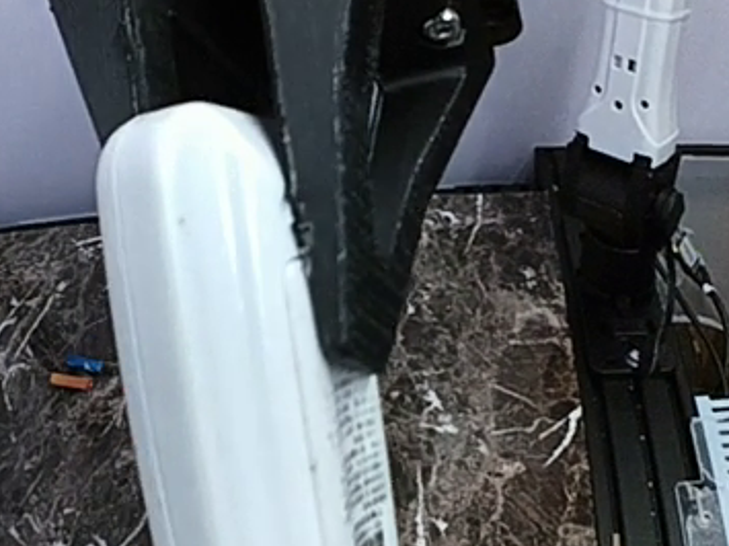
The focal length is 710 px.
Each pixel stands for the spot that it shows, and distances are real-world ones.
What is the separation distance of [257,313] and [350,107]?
0.094 ft

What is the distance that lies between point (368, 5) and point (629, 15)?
37.4 centimetres

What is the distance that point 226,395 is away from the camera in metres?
0.08

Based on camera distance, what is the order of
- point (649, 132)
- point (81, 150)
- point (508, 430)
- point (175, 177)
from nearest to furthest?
point (175, 177), point (649, 132), point (508, 430), point (81, 150)

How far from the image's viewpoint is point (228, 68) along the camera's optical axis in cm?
12.6

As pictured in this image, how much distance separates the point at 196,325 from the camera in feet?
0.26

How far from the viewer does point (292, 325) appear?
0.278ft

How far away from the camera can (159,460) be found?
0.08m

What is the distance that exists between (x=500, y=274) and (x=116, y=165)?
0.54m

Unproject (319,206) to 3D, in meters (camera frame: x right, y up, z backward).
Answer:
(-0.006, 0.008, -0.087)

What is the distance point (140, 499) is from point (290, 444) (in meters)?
0.45

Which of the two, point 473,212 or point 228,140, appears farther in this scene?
point 473,212

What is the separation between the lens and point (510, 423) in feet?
1.60

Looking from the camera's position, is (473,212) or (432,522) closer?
(432,522)

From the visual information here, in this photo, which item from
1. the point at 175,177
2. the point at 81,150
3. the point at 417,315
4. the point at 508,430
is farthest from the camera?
the point at 81,150

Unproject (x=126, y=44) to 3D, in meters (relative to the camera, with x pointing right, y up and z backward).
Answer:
(-0.036, 0.036, -0.101)

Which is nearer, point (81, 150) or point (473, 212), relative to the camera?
point (473, 212)

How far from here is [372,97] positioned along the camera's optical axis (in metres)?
0.09

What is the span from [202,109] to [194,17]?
0.149ft

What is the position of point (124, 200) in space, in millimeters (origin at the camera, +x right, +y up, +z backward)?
(-29, 9, -81)

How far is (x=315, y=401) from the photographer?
0.284 feet

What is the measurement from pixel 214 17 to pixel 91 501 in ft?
1.48

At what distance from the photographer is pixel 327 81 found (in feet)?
0.28
